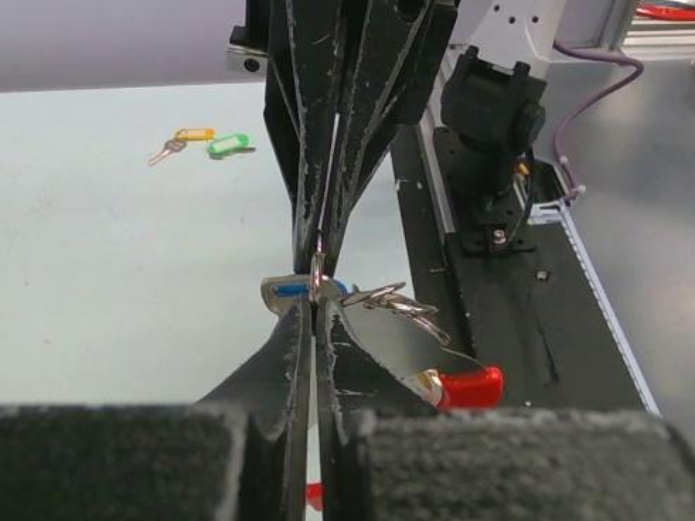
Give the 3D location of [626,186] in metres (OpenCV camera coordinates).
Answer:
(0.299, -0.080, 0.604)

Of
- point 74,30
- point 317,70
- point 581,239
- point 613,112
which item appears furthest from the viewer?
point 74,30

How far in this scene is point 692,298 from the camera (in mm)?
503

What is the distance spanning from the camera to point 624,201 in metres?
0.588

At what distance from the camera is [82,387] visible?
0.441m

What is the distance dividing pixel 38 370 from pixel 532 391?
40.3 centimetres

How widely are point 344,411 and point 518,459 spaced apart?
4.8 cm

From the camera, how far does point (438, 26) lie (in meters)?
0.167

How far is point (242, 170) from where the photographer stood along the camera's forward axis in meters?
0.624

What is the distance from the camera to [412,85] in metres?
0.179

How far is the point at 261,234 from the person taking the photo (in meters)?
0.557

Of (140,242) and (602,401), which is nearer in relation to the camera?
(602,401)

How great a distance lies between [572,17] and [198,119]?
540 millimetres

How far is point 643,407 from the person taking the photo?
0.428 meters

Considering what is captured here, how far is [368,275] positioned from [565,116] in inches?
14.05

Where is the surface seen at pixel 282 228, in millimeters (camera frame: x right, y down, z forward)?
(-67, -33, 562)

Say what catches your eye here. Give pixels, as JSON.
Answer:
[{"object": "thin silver keyring", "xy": [316, 273]}, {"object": "blue-headed key", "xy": [285, 289]}, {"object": "red tag", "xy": [472, 388]}]

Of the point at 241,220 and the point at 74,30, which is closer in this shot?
the point at 241,220
